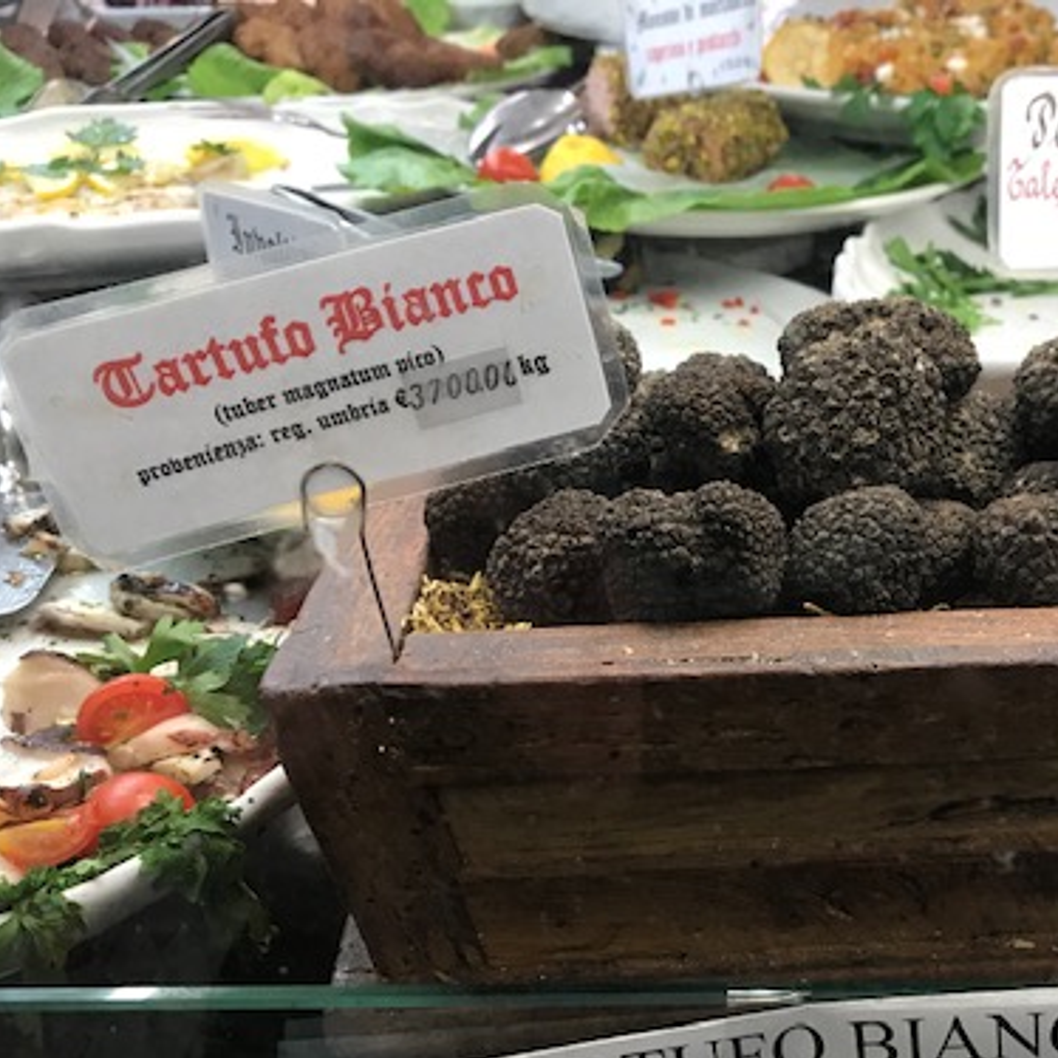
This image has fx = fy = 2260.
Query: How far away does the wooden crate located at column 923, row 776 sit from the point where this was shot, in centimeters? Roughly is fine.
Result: about 51 centimeters
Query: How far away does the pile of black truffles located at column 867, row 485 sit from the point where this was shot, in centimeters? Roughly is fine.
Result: about 55 centimeters
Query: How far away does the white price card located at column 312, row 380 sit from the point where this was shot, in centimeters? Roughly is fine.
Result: about 48 centimeters
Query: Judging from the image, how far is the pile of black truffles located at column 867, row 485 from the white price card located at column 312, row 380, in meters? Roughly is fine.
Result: about 0.14 meters
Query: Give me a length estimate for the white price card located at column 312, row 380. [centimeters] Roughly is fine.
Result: about 12 centimeters
